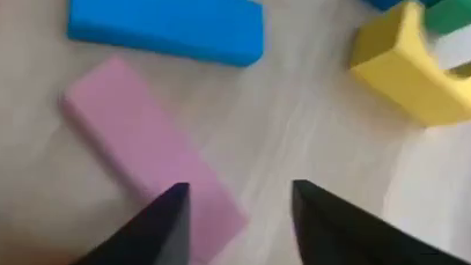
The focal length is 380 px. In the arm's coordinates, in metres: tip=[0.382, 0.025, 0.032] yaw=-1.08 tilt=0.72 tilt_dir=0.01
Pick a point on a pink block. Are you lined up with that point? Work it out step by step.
Pink block: at (154, 162)
Where the gripper would land, going straight down: (193, 203)
Offset right in the picture ≈ -0.015 m
Offset up in the picture ≈ 0.014 m
Picture right, in the arm's axes = (cos(yaw), sin(yaw)) = (cos(-1.08), sin(-1.08)) = (0.471, -0.882)
Picture up, in the arm's axes = (-sin(yaw), cos(yaw)) = (0.882, 0.471)
Move = offset right * picture right + offset up * picture up = -0.015 * (0.471, -0.882) + 0.014 * (0.882, 0.471) = (0.005, 0.020) m
New position = tip + move = (0.382, 0.025) + (0.005, 0.020) = (0.387, 0.045) m
Distance to move = sqrt(0.005^2 + 0.020^2) = 0.021 m
Lined up (within 0.02 m)? 0.021 >= 0.02, so no
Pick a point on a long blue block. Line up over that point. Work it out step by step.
Long blue block: at (164, 15)
Where the gripper would land, going straight down: (193, 203)
Offset right in the picture ≈ -0.018 m
Offset up in the picture ≈ 0.065 m
Picture right, in the arm's axes = (cos(yaw), sin(yaw)) = (cos(-1.08), sin(-1.08)) = (0.471, -0.882)
Picture up, in the arm's axes = (-sin(yaw), cos(yaw)) = (0.882, 0.471)
Move = offset right * picture right + offset up * picture up = -0.018 * (0.471, -0.882) + 0.065 * (0.882, 0.471) = (0.049, 0.046) m
New position = tip + move = (0.382, 0.025) + (0.049, 0.046) = (0.431, 0.071) m
Distance to move = sqrt(0.049^2 + 0.046^2) = 0.067 m
Lined up before the move (within 0.02 m)? 0.067 >= 0.02, so no
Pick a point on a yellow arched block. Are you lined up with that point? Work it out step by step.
Yellow arched block: at (416, 67)
Where the gripper would land, going straight down: (193, 203)
Offset right in the picture ≈ 0.095 m
Offset up in the picture ≈ 0.061 m
Picture right, in the arm's axes = (cos(yaw), sin(yaw)) = (cos(-1.08), sin(-1.08)) = (0.471, -0.882)
Picture up, in the arm's axes = (-sin(yaw), cos(yaw)) = (0.882, 0.471)
Move = offset right * picture right + offset up * picture up = 0.095 * (0.471, -0.882) + 0.061 * (0.882, 0.471) = (0.099, -0.055) m
New position = tip + move = (0.382, 0.025) + (0.099, -0.055) = (0.481, -0.030) m
Distance to move = sqrt(0.099^2 + (-0.055)^2) = 0.113 m
Lined up (within 0.02 m)? 0.113 >= 0.02, so no
